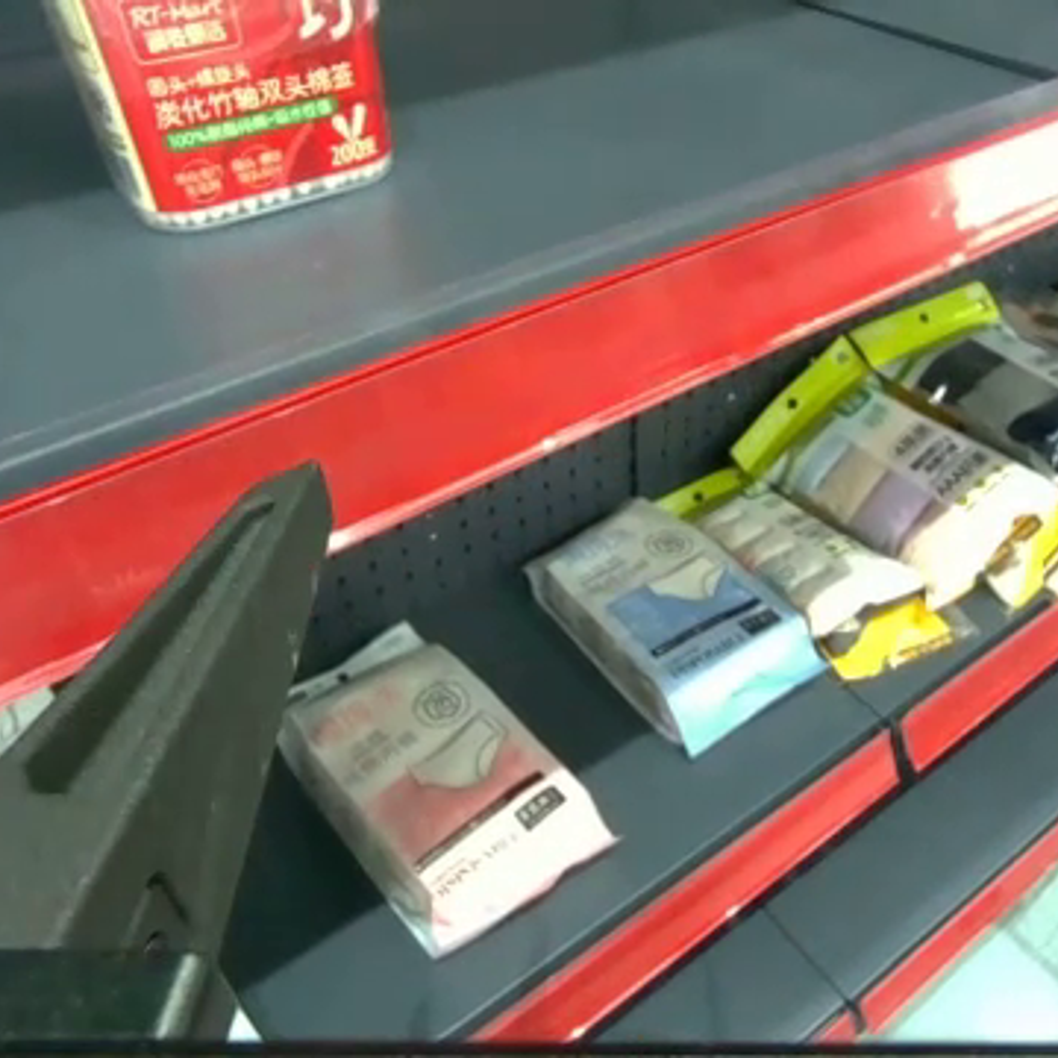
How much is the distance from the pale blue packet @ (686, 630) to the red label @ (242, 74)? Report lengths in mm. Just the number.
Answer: 469
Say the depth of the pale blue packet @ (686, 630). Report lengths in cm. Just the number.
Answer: 68.1
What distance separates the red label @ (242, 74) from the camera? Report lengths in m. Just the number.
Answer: 0.283
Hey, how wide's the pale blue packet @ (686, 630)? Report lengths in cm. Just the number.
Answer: 13.1
